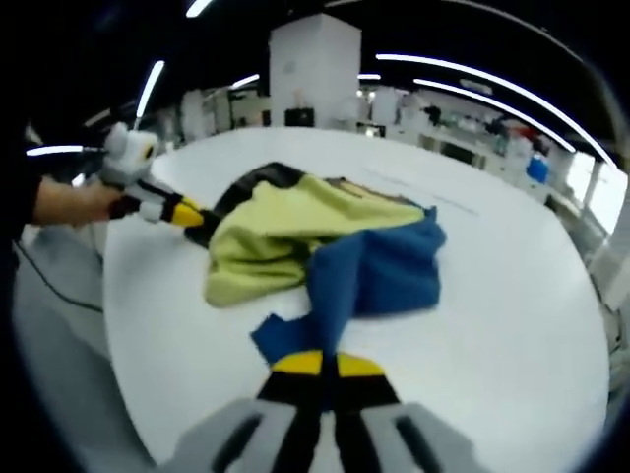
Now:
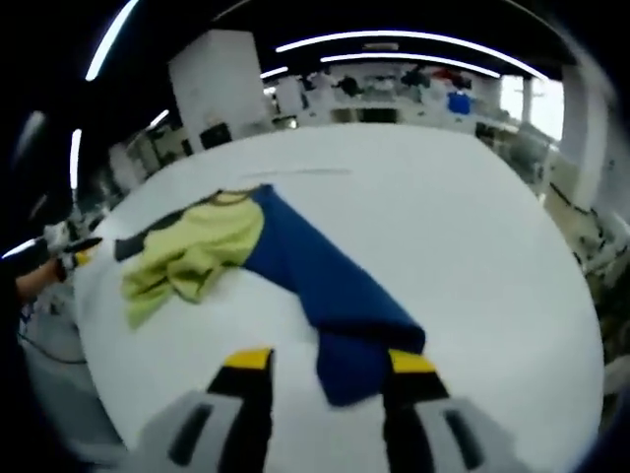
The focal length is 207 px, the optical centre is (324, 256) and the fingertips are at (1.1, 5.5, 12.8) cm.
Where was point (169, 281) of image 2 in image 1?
[300, 263]
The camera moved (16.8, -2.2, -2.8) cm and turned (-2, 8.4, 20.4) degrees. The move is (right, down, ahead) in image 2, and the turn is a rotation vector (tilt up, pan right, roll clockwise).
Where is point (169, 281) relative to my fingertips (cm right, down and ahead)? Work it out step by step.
In image 1: (300, 263)
Lens distortion: too large to triangulate
Depth ≈ 23.0 cm
Right of the camera ≈ -21.8 cm
Down from the camera ≈ 3.5 cm
Offset = (right, down, depth) − fingertips = (-21.8, 3.5, 23.0) − (1.1, 5.5, 12.8) = (-22.9, -2.0, 10.2) cm
Between the fingers? no
